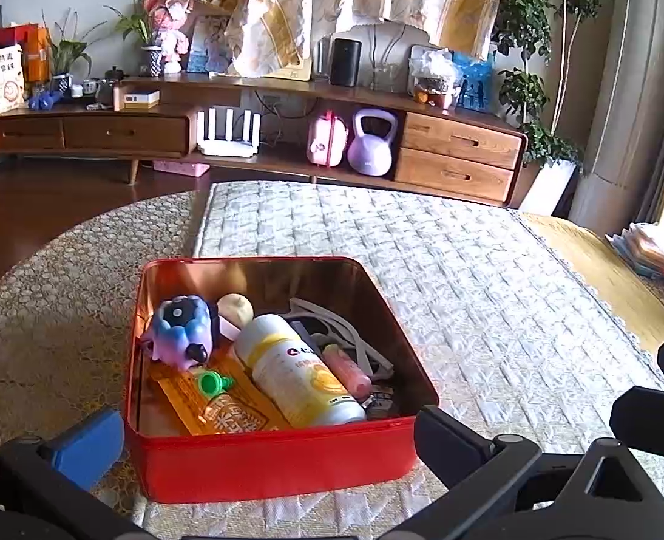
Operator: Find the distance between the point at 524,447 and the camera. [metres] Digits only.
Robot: 0.096
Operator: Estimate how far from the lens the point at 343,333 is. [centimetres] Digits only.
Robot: 34.7
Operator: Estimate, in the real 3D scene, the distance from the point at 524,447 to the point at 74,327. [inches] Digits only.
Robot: 15.0
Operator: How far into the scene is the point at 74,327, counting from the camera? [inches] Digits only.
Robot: 14.1
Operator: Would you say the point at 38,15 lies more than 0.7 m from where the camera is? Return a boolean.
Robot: true
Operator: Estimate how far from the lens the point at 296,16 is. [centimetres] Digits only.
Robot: 166.3
